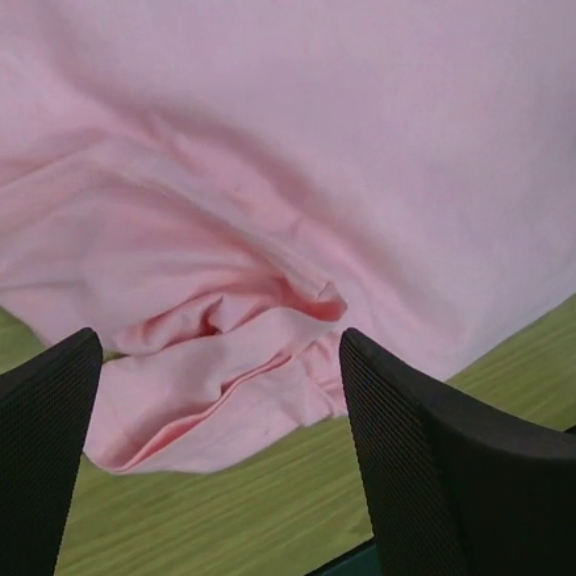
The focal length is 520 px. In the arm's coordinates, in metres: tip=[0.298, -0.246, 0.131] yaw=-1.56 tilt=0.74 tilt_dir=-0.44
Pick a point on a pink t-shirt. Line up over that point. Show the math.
Pink t-shirt: pixel (216, 159)
Spot straight below the gripper: (139, 265)
Offset right in the picture ≈ 0.041 m
Offset up in the picture ≈ 0.051 m
Picture right, in the arm's axes = (cos(yaw), sin(yaw)) = (cos(-1.56), sin(-1.56)) = (0.011, -1.000)
Picture up, in the arm's axes = (-sin(yaw), cos(yaw)) = (1.000, 0.011)
Move = offset right × picture right + offset up × picture up = 0.041 × (0.011, -1.000) + 0.051 × (1.000, 0.011) = (0.051, -0.040) m
Goal = tip + move = (0.298, -0.246) + (0.051, -0.040) = (0.349, -0.286) m
Length of the move = √(0.051² + (-0.040)²) = 0.065 m
Lined up already (within 0.02 m)? 0.065 ≥ 0.02, so no
